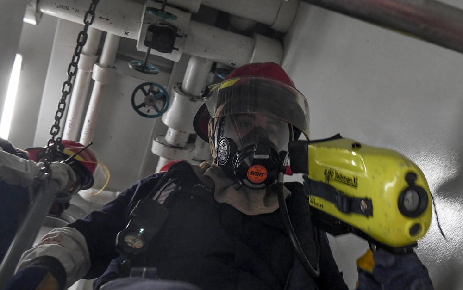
the scba face mask seen at (251, 147) width across: 0.19m
farther of the pipe fitting seen at (181, 110) and the helmet face shield seen at (259, 101): The pipe fitting
the yellow thermal imaging camera long side: 0.31m
the valve handwheel seen at (150, 100) depth (from camera): 2.15m
